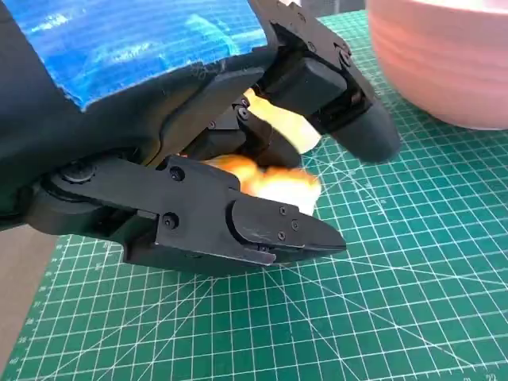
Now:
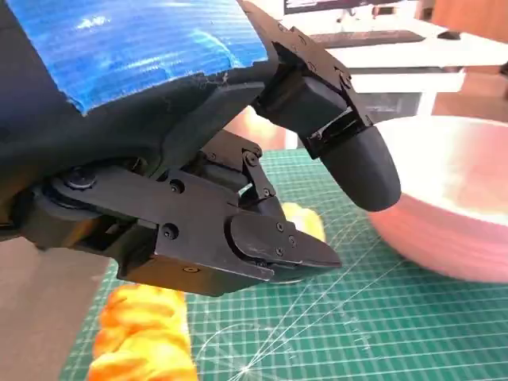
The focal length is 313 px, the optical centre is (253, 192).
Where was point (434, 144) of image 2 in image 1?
out of view
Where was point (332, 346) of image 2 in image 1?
[342, 214]
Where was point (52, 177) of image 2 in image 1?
on the gripper
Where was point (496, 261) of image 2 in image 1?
out of view
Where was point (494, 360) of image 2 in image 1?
out of view
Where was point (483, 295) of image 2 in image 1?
out of view
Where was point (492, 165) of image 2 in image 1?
out of view
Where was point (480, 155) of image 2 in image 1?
out of view
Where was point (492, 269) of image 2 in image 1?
out of view
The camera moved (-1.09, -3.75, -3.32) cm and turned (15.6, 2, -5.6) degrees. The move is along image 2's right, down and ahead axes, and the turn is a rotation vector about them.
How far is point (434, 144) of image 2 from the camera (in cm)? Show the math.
Same point in image 1: out of view, so can't triangulate
Estimated depth ≈ 34.3 cm
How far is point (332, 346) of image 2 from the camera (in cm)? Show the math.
Same point in image 1: (342, 214)
Lens distortion: small
Corrected for the turn = (342, 214) rotated by (-15.6, -2, 5.6) degrees = (328, 312)
Parallax in y = 312 − 346 = -34 px
Pixels from centre = 312 − 192 = 120 px
Depth = (focal length × move down − pixels from centre × move ahead) ÷ parallax = (313 × (-3.75) − 120 × (-3.32)) ÷ (-34) = (-1173.75 − (-398.4)) ÷ (-34) = -775.35 ÷ (-34) = 22.8 cm
